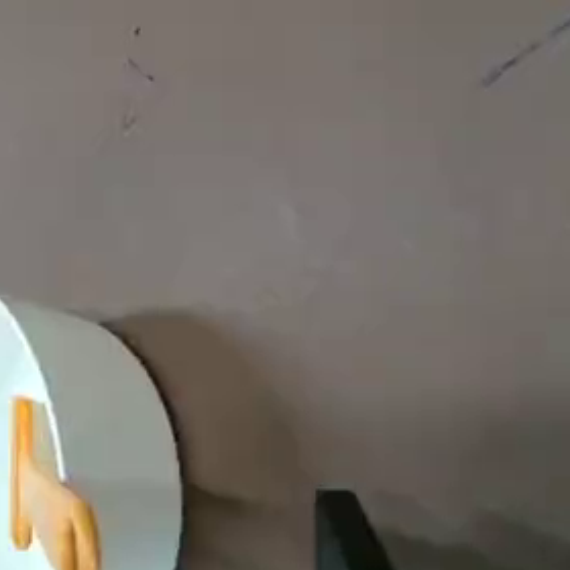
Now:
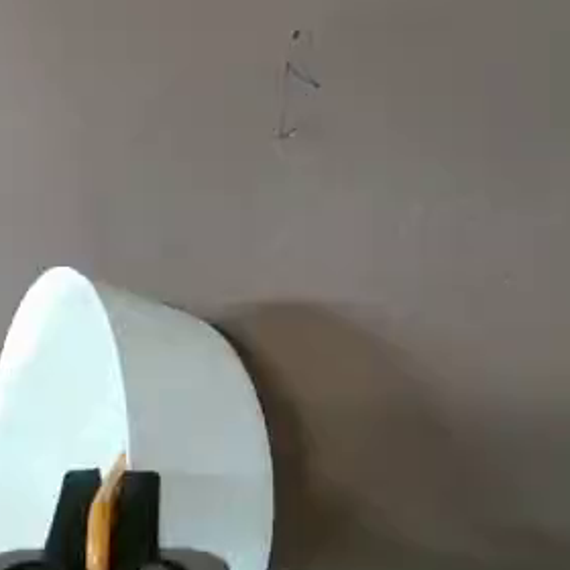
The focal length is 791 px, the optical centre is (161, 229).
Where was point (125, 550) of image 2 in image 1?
on the gripper
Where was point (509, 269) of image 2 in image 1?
[297, 249]
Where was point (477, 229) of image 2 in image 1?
[273, 212]
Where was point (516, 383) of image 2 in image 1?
[299, 355]
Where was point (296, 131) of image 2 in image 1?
[135, 124]
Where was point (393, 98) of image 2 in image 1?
[212, 92]
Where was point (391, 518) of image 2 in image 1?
[201, 487]
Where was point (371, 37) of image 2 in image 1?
[196, 35]
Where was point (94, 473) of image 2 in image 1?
moved
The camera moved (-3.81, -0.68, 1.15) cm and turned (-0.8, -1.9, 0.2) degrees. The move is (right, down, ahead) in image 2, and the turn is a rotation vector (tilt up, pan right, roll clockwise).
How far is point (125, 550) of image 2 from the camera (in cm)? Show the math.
Same point in image 1: it moves with the camera, so can't triangulate
Depth ~ 12.0 cm
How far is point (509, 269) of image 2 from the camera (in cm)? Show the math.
Same point in image 1: (297, 249)
Lens distortion: small
With the camera's turn undone = (297, 249) rotated by (0.8, 1.9, -0.2) degrees = (324, 238)
Parallax in x = 324 - 509 = -185 px
Pixels from centre = 324 - 161 = 163 px
Depth = (focal length * move right - pixels from centre * move ahead) / parallax = (791 * (-3.81) - 163 * 1.15) / (-185) = (-3013.71 - 187.45) / (-185) = -3201.16 / (-185) = 17.3 cm
